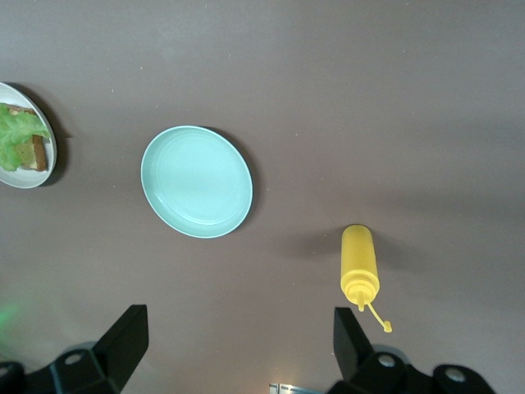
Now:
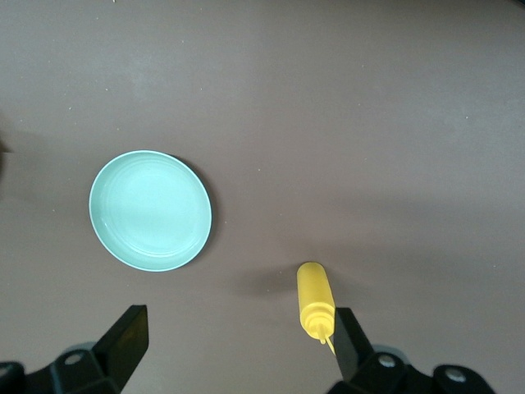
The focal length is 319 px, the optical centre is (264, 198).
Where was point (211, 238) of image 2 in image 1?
[254, 205]
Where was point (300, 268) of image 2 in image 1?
[345, 231]
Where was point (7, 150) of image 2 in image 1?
[68, 136]
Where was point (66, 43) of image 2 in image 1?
[99, 26]
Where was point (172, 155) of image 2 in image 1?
[210, 128]
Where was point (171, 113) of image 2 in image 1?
[204, 85]
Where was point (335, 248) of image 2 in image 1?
[381, 210]
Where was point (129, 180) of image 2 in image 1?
[173, 154]
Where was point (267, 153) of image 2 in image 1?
[303, 116]
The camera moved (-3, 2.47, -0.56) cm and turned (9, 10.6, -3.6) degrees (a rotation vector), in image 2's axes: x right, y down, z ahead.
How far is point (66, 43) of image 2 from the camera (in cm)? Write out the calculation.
Match in image 1: (99, 26)
Lens distortion: small
With the camera's turn undone = (99, 26) rotated by (-9, -10.6, 3.6) degrees = (43, 59)
Disparity in x = 43 − 66 = -23 px
Pixels from centre = 43 − 264 = -221 px
Depth = (focal length × move right − pixels from centre × move ahead) / disparity = (319 × (-3) − (-221) × (-0.56)) / (-23) = (-957 − 123.76) / (-23) = -1080.76 / (-23) = 47.0 cm
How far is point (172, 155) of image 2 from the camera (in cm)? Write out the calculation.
Match in image 1: (210, 128)
Lens distortion: small
With the camera's turn undone = (210, 128) rotated by (-9, -10.6, 3.6) degrees = (152, 172)
Disparity in x = 152 − 172 = -20 px
Pixels from centre = 152 − 264 = -112 px
Depth = (focal length × move right − pixels from centre × move ahead) / disparity = (319 × (-3) − (-112) × (-0.56)) / (-20) = (-957 − 62.72) / (-20) = -1019.72 / (-20) = 51.0 cm
